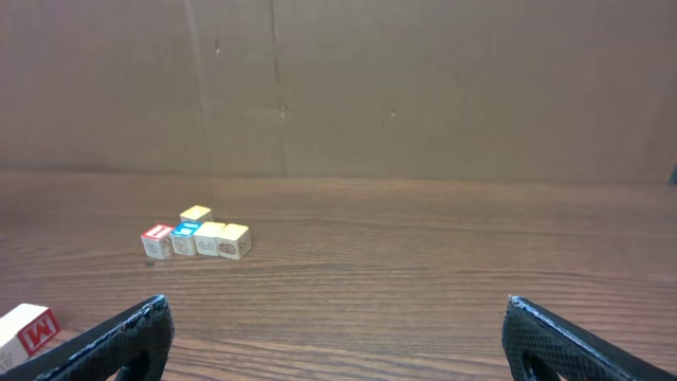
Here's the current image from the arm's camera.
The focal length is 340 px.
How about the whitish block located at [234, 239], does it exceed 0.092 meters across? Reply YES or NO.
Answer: NO
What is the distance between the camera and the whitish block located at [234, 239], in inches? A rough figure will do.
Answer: 16 inches
